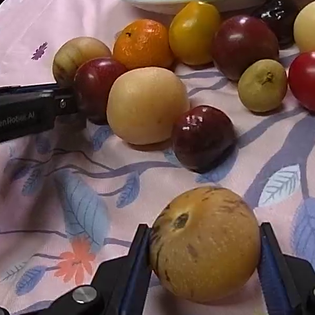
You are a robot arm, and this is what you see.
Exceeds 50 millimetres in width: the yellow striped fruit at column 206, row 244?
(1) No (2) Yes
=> (1) No
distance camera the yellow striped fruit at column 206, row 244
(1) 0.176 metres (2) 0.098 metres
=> (2) 0.098 metres
